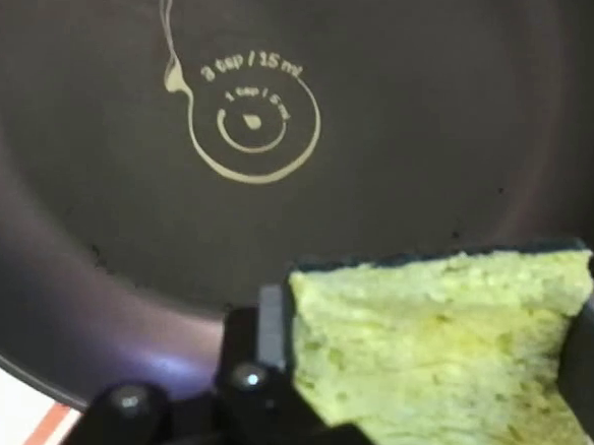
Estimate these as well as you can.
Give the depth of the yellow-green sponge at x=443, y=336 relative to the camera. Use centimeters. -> 15.7 cm.
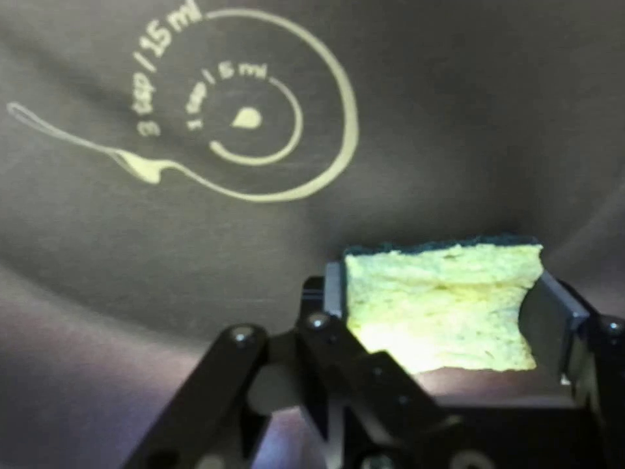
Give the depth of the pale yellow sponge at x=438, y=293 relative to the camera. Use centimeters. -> 15.4 cm.
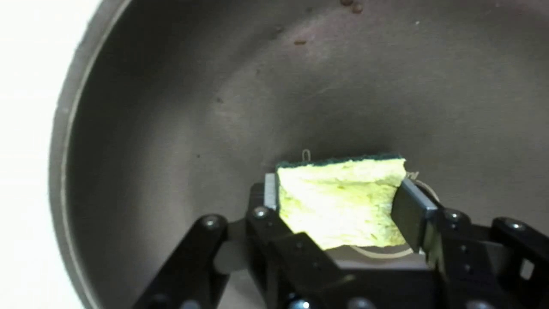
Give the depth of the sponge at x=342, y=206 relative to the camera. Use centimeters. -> 15.9 cm.
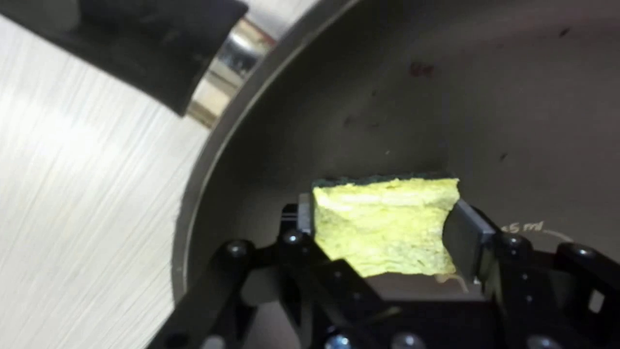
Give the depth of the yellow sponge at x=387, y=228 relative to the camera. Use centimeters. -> 15.6 cm.
